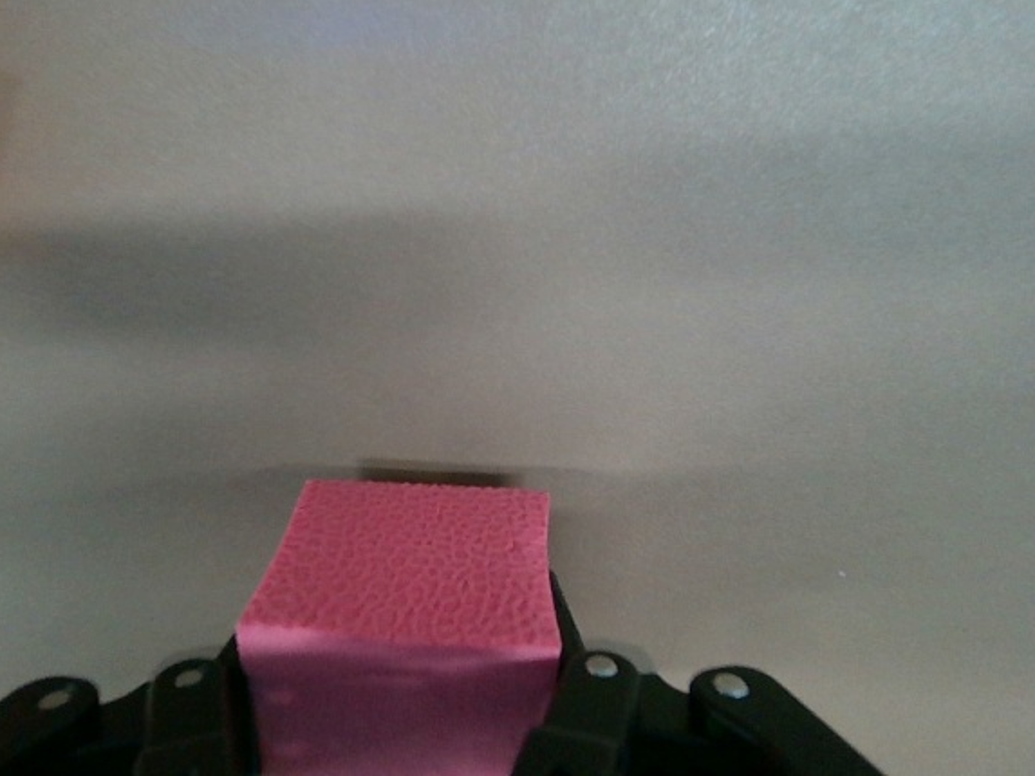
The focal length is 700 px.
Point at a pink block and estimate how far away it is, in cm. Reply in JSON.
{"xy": [398, 639], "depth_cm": 11.7}
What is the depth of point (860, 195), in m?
0.161
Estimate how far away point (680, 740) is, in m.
0.102
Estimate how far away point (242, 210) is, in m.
0.173
